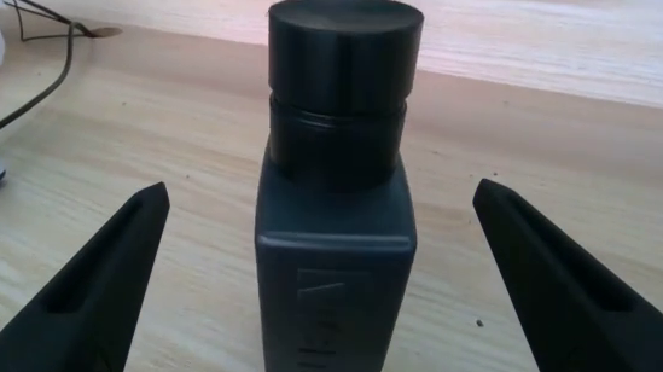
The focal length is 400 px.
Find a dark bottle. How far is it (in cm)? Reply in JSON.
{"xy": [336, 234], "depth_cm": 7.9}
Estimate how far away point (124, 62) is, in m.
0.44
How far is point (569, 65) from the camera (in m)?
0.34
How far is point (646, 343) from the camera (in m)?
0.07
